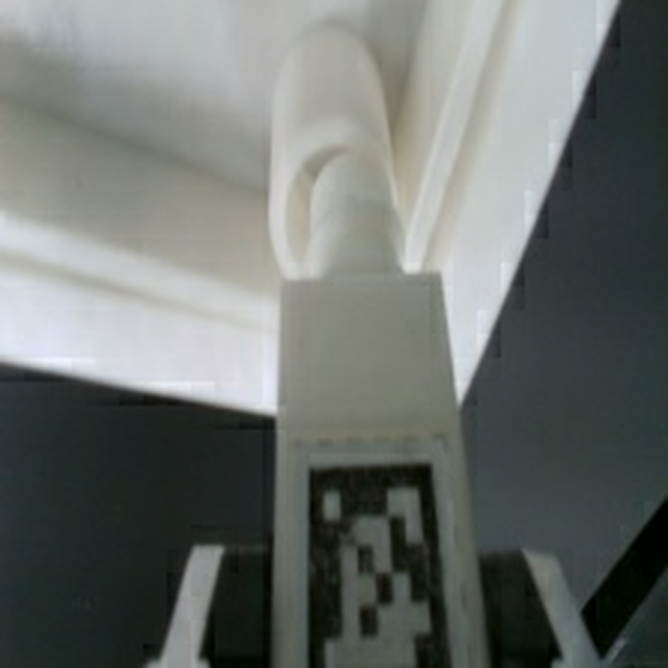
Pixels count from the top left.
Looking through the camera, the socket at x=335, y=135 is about 110 millimeters away.
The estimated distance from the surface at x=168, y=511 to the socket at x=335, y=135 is 154 millimeters.
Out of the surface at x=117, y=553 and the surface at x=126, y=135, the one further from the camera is the surface at x=117, y=553.
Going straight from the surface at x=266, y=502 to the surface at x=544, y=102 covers 158 millimeters.
